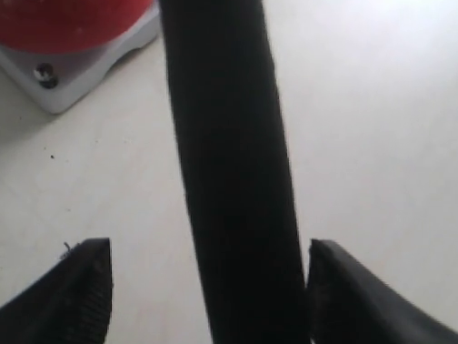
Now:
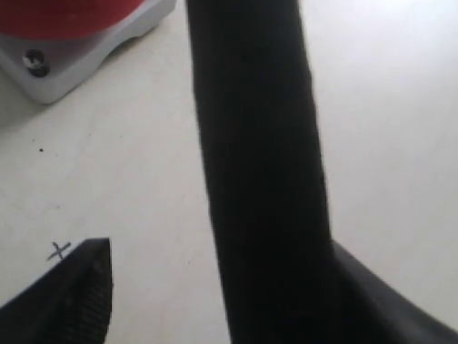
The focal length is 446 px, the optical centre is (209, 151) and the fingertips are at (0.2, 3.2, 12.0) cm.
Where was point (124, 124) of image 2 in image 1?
[127, 130]
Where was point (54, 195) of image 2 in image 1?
[65, 198]
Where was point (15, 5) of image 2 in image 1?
[25, 22]
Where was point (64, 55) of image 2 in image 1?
[71, 67]
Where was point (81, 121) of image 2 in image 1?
[88, 129]
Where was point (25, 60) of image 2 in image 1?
[36, 73]
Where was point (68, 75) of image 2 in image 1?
[75, 85]
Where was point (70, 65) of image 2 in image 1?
[77, 76]
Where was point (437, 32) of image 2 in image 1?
[431, 31]
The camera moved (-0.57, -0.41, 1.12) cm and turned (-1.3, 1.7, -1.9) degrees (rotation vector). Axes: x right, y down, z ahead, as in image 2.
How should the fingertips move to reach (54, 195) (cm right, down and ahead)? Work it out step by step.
Match in image 1: (65, 198)
Lens distortion: small
Without the rotation = (65, 198) rotated by (1.3, -1.7, 1.9) degrees = (49, 183)
Disparity in y = 183 - 195 = -12 px
Pixels from centre = 183 - 151 = 32 px
Depth = (focal length · move down - pixels from centre · move ahead) / disparity = (446 · (-0.41) - 32 · 1.12) / (-12) = (-182.86 - 35.84) / (-12) = -218.7 / (-12) = 18.2 cm
Right of the camera = (x - centre x) · depth / focal length = (54 - 209) · 18.2 / 446 = -6.3 cm
Down from the camera = (y - centre y) · depth / focal length = (195 - 151) · 18.2 / 446 = 1.8 cm
From the fingertips = (right, down, depth) - fingertips = (-6.3, 1.8, 18.2) - (0.2, 3.2, 12.0) = (-6.5, -1.4, 6.2) cm
Is that point where the fingertips would close? no
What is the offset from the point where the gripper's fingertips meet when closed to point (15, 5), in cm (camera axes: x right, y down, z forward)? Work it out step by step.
Match in image 1: (25, 22)
Lens distortion: small
Without the rotation = (25, 22) rotated by (1.3, -1.7, 1.9) degrees = (13, 3)
Disparity in x = 13 - 15 = -2 px, too small to triangulate
Depth ≈ 15.6 cm
Right of the camera = (x - centre x) · depth / focal length = (15 - 209) · 15.6 / 446 = -6.8 cm
Down from the camera = (y - centre y) · depth / focal length = (5 - 151) · 15.6 / 446 = -5.1 cm
From the fingertips = (right, down, depth) - fingertips = (-6.8, -5.1, 15.6) - (0.2, 3.2, 12.0) = (-7.0, -8.3, 3.6) cm
Is that point where the fingertips would close? no
